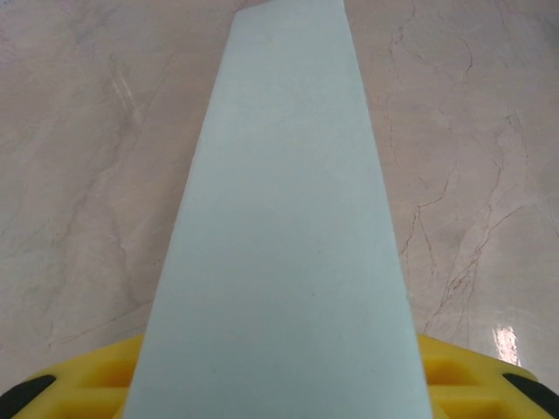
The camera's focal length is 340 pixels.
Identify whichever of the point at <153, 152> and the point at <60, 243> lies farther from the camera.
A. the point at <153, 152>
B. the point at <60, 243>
A
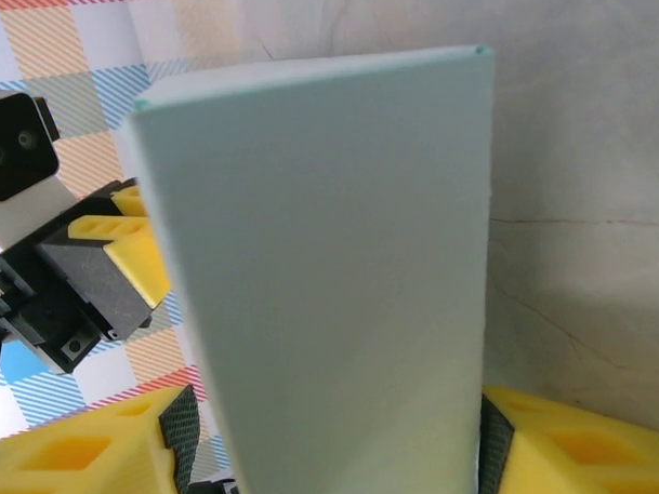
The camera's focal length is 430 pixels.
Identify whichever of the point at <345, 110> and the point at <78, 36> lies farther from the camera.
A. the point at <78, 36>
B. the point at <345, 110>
A
